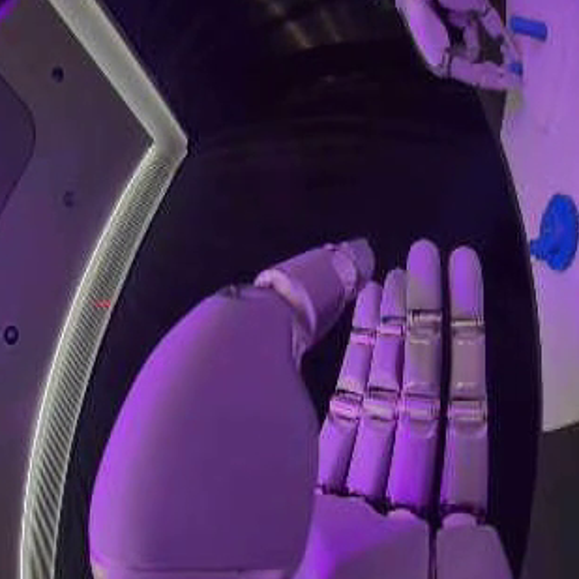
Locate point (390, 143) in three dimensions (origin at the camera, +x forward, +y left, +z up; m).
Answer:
(0.858, -0.368, 0.447)

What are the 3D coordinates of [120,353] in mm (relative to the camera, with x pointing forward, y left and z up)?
(1034, 809, -214)

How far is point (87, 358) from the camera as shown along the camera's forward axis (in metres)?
1.079

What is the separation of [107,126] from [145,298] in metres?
1.004

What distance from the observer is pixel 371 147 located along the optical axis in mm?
890

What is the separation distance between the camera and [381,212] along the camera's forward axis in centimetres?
75.1

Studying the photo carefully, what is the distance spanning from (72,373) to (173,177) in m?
1.139

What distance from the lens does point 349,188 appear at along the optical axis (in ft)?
2.786

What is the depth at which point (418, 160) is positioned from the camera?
2.522ft

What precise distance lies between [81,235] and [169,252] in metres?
0.588

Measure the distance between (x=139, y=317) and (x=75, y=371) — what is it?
484 millimetres

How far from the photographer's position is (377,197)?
0.780 meters

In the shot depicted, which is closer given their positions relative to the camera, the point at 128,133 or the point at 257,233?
the point at 257,233

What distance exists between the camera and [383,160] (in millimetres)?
838

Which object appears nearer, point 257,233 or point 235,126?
point 257,233

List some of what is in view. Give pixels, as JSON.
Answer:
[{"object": "knob", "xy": [557, 231]}]

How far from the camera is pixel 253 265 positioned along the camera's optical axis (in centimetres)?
88.3
